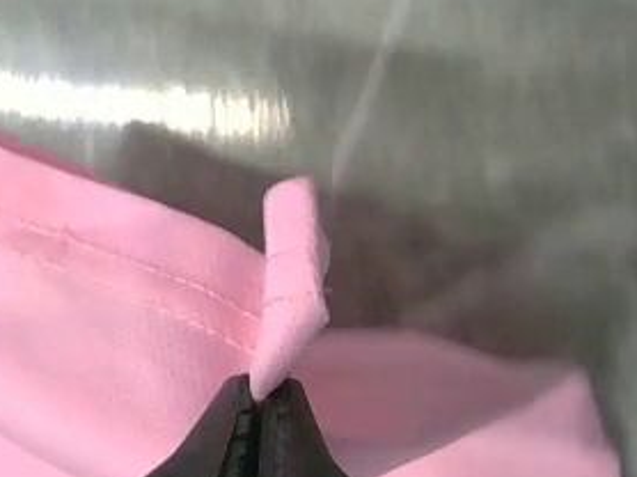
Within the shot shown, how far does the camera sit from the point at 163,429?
0.796 feet

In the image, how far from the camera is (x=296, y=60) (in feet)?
0.853

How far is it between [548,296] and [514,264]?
13 mm

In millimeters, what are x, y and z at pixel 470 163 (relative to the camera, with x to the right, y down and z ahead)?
(42, -21, 255)

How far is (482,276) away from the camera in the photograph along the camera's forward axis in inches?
10.15

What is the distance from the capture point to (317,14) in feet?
0.845

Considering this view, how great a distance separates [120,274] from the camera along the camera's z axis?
0.251 metres

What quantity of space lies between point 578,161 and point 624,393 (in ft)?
0.218

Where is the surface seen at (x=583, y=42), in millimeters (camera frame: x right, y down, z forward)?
(71, -52, 247)

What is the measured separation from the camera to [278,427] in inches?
4.56

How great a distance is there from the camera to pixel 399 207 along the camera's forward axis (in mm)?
260

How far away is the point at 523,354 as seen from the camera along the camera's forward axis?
0.847 feet

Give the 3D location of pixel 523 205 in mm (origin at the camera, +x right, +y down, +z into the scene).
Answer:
(57, -9, 254)

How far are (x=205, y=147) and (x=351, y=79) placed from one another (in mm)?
47

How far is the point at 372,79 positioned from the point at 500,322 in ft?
0.256

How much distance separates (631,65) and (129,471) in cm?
17.5

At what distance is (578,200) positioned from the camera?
0.251 meters
